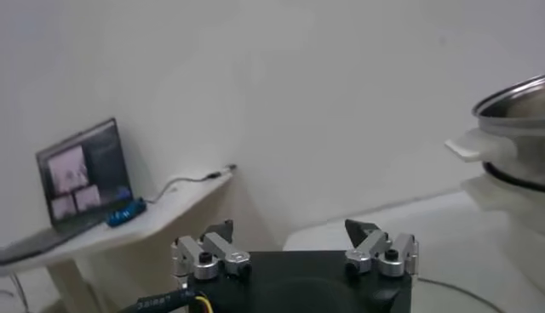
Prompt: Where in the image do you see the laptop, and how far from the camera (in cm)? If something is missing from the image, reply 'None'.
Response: (85, 184), 85.7 cm

